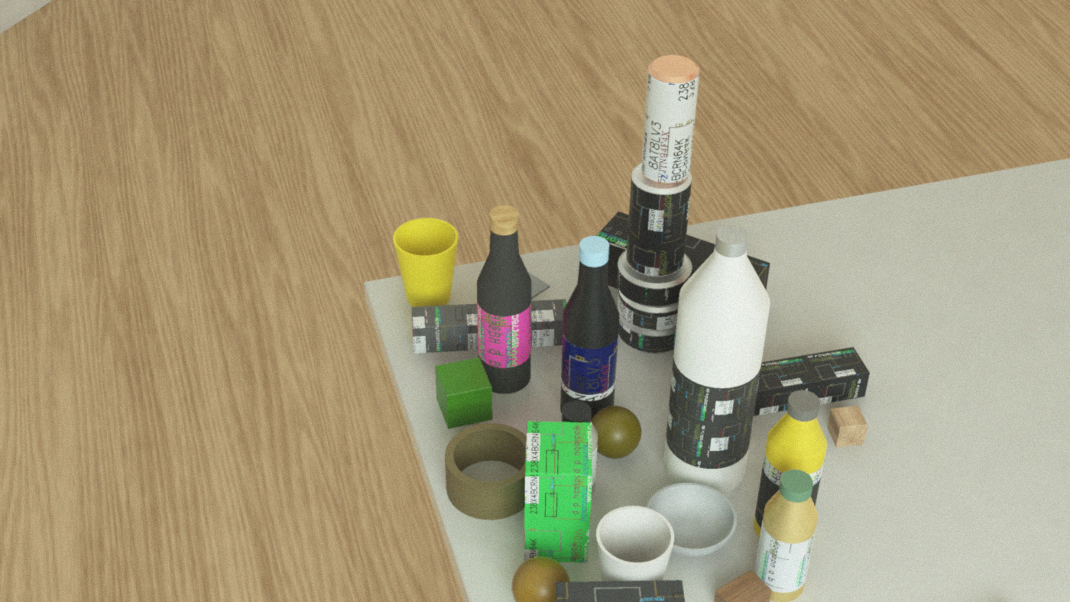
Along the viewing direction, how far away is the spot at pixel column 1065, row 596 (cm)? around 143 cm
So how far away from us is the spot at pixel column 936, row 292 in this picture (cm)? around 180 cm
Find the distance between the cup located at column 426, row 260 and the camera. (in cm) around 170 cm
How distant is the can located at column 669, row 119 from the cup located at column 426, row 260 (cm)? around 35 cm
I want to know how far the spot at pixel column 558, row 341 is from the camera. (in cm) around 171 cm
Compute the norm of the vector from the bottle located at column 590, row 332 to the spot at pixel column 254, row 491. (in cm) around 145 cm
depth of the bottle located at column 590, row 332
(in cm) around 152 cm
